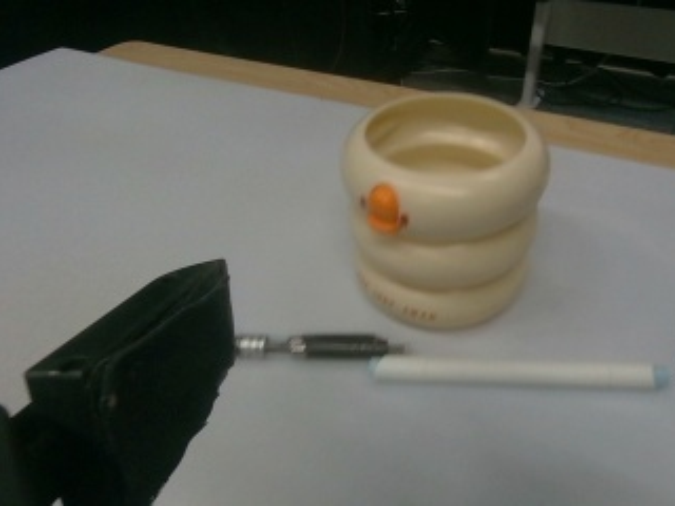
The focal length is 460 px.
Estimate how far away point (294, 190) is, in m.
0.356
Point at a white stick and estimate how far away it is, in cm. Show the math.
Position in the image: (395, 367)
Opposite edges: (370, 367), (667, 378)
Size in pixels = sqrt((667 - 370)^2 + (378 - 367)^2) = 297 px
Physical size: about 14.7 cm
Distance from the camera = focal length * physical size / size in pixels = 460 * 14.7 / 297 = 22.8 cm
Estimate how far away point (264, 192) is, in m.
0.355
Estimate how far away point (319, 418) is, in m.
0.222
